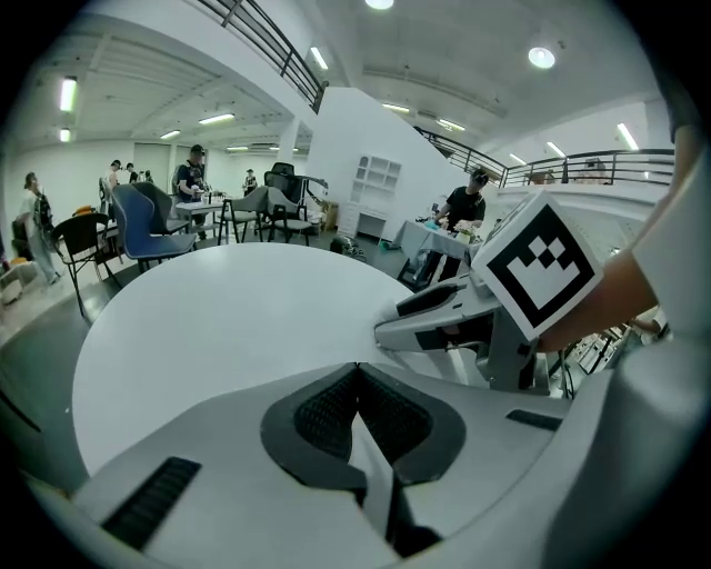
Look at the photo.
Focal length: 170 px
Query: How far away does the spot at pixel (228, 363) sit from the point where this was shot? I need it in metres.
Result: The spot at pixel (228, 363) lies at roughly 0.129m from the camera.
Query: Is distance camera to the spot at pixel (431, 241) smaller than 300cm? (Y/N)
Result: Y
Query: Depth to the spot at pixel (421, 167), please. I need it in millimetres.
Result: Measured from the camera, the spot at pixel (421, 167) is 3426mm away.
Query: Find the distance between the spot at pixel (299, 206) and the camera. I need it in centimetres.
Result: From where the picture was taken, the spot at pixel (299, 206) is about 202.7cm away.
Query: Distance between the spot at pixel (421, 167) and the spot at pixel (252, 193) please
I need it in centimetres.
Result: In the real scene, the spot at pixel (421, 167) and the spot at pixel (252, 193) are separated by 374.5cm, point to point.
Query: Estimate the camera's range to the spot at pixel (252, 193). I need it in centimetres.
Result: From where the picture was taken, the spot at pixel (252, 193) is about 148.1cm away.
